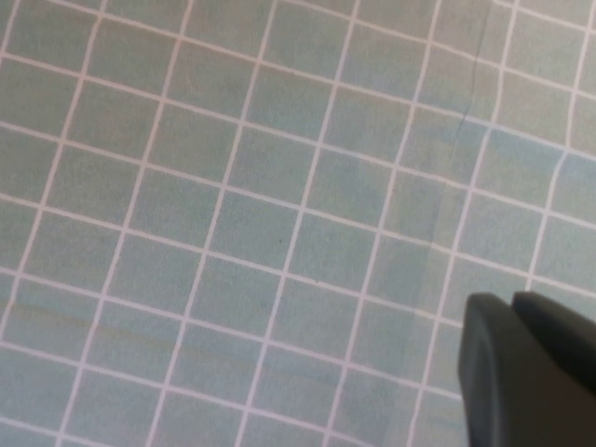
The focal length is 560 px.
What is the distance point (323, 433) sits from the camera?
337 millimetres

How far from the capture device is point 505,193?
36.2 centimetres

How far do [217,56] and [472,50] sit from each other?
16.5 centimetres

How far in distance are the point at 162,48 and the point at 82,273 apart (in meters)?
0.15

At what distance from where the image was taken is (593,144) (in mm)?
368

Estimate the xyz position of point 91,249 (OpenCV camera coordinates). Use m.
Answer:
(-0.123, 0.008, 0.342)

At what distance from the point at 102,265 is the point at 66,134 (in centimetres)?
8.5

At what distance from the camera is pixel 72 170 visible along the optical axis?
13.68 inches

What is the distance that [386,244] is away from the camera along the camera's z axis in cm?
35.4

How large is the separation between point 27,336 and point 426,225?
0.25m

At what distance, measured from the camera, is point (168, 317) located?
340mm

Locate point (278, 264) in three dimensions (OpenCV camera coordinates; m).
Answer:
(-0.011, 0.018, 0.348)

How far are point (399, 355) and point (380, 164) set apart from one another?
120mm

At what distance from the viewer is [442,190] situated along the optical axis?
1.180ft

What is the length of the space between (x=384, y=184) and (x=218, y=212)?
0.347ft

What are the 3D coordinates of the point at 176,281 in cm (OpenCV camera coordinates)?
(-7.3, 2.8, 34.3)

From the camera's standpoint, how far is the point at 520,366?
8.8 cm

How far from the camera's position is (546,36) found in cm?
37.4
